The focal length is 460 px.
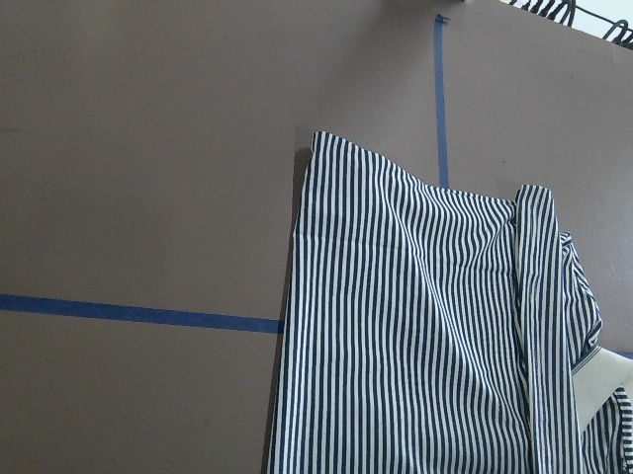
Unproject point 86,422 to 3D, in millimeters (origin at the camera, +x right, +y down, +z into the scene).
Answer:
(-143, 114, 285)

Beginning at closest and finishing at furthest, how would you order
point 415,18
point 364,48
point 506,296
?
1. point 506,296
2. point 364,48
3. point 415,18

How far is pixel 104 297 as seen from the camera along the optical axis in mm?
308

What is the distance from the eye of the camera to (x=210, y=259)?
339mm

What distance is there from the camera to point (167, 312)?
0.319 meters

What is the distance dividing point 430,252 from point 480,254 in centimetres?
5.0

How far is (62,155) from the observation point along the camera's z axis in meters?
0.325

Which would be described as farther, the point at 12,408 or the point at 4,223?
the point at 4,223

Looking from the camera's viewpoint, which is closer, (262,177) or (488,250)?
(262,177)

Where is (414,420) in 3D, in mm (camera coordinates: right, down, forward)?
(75, 139, 354)

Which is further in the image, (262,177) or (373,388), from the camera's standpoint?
(262,177)

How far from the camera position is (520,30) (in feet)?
1.759

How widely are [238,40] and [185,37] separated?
0.045m

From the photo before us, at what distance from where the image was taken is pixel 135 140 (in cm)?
34.6

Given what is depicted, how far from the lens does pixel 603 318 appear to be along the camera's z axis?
45.4 centimetres

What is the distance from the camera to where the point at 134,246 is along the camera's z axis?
1.064ft

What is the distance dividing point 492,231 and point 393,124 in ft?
0.447

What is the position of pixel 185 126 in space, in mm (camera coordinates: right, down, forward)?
(-104, -89, 363)

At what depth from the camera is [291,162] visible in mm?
387

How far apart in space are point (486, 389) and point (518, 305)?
0.285ft

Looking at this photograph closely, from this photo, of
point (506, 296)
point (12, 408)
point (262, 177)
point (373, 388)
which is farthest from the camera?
point (506, 296)

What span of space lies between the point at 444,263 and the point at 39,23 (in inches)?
14.88

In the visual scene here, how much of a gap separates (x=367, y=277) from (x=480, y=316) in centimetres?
11.2
